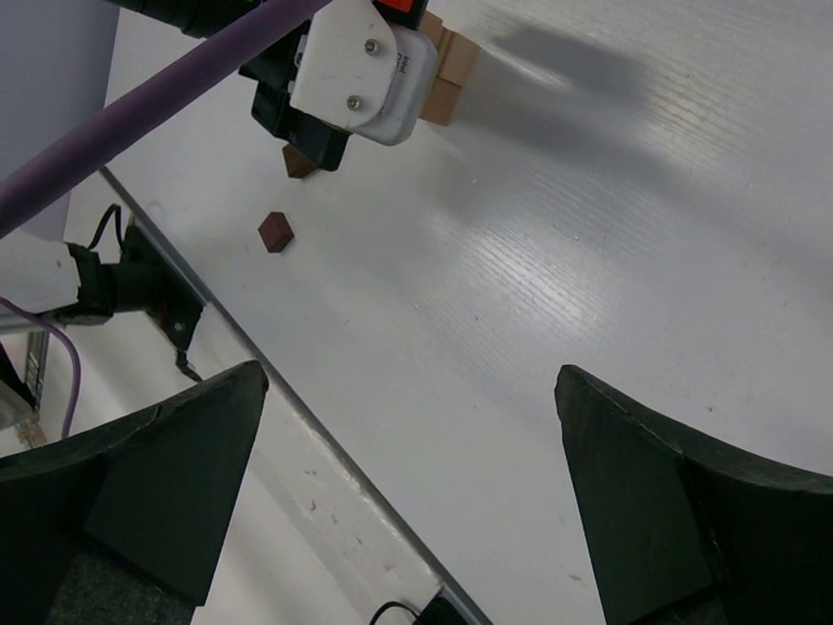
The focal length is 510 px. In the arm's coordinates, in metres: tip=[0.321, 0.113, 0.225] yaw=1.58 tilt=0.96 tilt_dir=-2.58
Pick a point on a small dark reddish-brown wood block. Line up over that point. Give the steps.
Small dark reddish-brown wood block: at (276, 231)
Where the gripper would land: (626, 310)
Offset right in the picture ~ -0.326 m
Offset up in the picture ~ 0.058 m
Picture right, in the arm's axes = (cos(yaw), sin(yaw)) = (cos(1.58), sin(1.58)) = (-0.009, 1.000)
Picture up, in the arm's axes = (-sin(yaw), cos(yaw)) = (-1.000, -0.009)
Move = offset right * picture right + offset up * picture up = -0.326 * (-0.009, 1.000) + 0.058 * (-1.000, -0.009) = (-0.055, -0.327) m
Target = tip + move = (0.321, 0.113) + (-0.055, -0.327) = (0.266, -0.214) m
Distance to move = sqrt((-0.055)**2 + (-0.327)**2) = 0.332 m
Lined up already (within 0.02 m)? 0.332 >= 0.02, so no
